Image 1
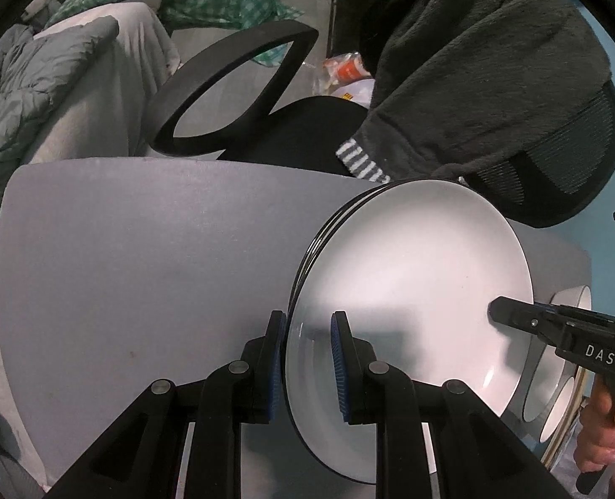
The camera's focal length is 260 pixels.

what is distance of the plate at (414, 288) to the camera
14.0 cm
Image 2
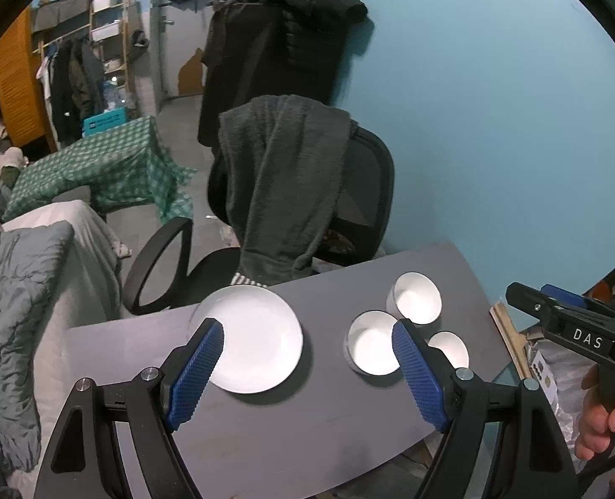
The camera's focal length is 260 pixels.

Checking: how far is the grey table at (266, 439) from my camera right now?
31.5 cm
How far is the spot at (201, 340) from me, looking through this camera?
9.4 cm
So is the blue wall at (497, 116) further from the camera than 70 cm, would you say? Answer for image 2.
no
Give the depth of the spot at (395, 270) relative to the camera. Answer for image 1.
13.5 cm
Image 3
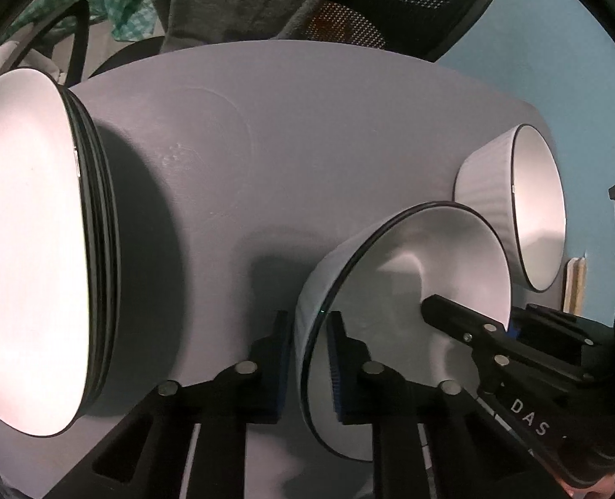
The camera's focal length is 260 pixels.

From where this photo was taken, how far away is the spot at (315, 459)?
13.7 cm
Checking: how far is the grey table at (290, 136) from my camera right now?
12.1 cm
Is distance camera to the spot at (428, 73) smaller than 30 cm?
yes
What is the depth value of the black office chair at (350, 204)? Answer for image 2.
58.9 cm
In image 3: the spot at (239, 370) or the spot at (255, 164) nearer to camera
the spot at (239, 370)
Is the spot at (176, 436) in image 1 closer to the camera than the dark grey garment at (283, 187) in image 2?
yes
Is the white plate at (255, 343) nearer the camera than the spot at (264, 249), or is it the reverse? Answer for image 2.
the white plate at (255, 343)
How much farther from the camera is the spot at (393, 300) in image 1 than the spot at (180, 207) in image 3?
2.9 cm
